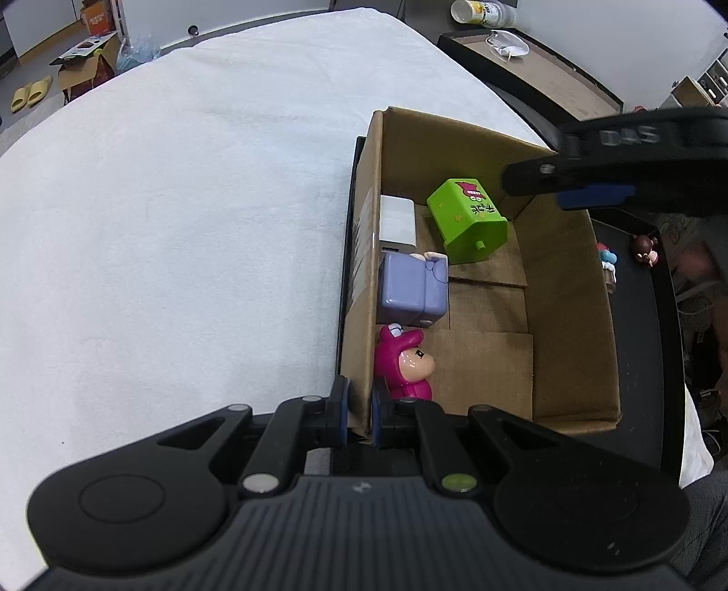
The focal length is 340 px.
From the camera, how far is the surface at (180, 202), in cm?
24.7 centimeters
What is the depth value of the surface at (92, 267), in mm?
214 millimeters
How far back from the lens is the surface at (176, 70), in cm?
30.6 centimeters
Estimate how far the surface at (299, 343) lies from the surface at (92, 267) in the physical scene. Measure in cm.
18.9 centimeters
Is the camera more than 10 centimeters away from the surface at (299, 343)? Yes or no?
yes
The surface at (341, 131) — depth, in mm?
301 millimeters
